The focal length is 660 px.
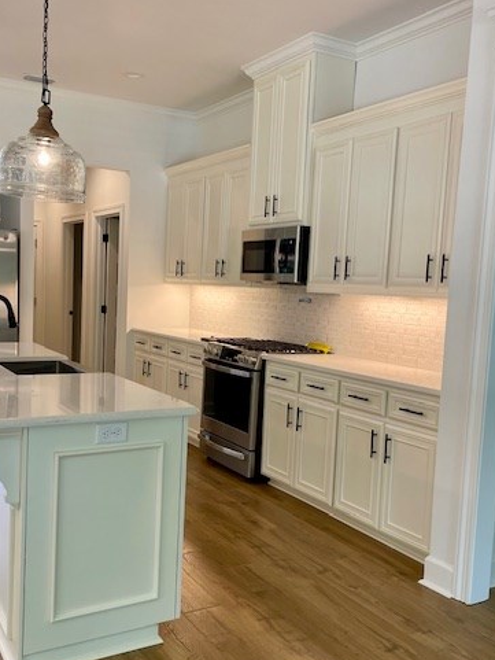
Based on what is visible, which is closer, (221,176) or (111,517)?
(111,517)

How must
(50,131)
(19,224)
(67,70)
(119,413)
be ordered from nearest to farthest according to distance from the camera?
1. (119,413)
2. (50,131)
3. (67,70)
4. (19,224)

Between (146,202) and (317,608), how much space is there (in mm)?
4271

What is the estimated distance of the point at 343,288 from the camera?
4081 mm

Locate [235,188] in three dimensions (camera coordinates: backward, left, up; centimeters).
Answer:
(-522, 10, 112)

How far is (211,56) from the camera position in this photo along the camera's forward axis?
4.64m

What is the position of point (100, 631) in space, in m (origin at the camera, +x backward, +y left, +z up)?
(-2.30, 0.52, -1.08)

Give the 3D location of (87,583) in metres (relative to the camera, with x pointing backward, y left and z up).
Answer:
(-2.24, 0.56, -0.88)

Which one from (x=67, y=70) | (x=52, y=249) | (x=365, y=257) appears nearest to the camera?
(x=365, y=257)

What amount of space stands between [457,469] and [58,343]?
20.5ft

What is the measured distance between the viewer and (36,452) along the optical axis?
2.09m

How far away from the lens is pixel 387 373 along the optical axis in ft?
11.8

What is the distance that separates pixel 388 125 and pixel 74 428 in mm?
2587

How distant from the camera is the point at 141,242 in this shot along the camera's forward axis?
20.1ft

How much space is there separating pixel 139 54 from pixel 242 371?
2.32 m

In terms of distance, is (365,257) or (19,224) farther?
(19,224)

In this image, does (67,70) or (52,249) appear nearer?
(67,70)

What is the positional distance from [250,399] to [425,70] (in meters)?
2.31

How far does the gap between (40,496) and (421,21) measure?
3405mm

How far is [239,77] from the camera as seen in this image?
16.8 feet

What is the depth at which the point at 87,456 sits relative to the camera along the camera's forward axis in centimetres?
220

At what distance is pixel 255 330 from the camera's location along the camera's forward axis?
216 inches

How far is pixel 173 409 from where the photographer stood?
2.31m
